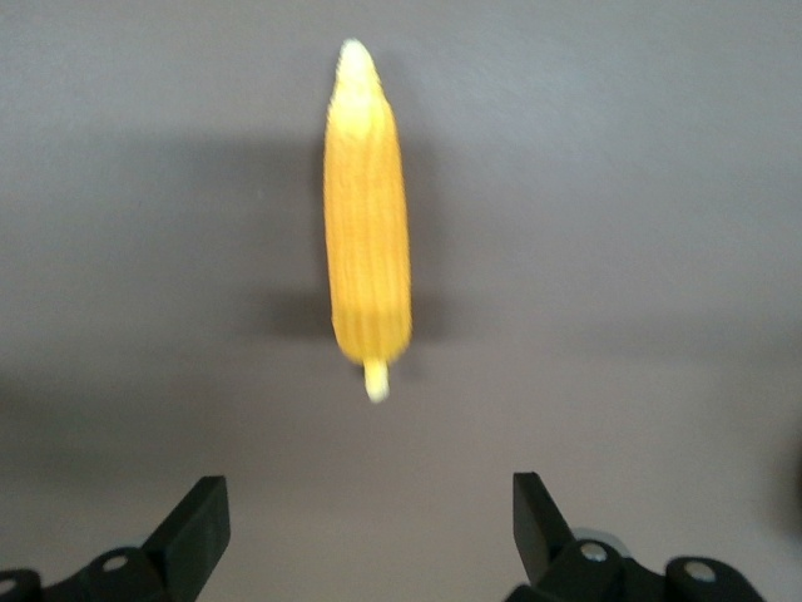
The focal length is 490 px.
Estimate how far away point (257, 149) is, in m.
0.300
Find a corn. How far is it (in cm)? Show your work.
Location: (364, 181)
Edges: (326, 223), (406, 218)
Span in pixels = √((406 − 326)² + (223 − 218)²) = 80 px
Real span ≈ 4.7 cm
Distance from the camera = focal length × real span ÷ span in pixels = 490 × 4.7 ÷ 80 = 28.8 cm
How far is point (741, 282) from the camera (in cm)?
31.5
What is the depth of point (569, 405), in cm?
35.0
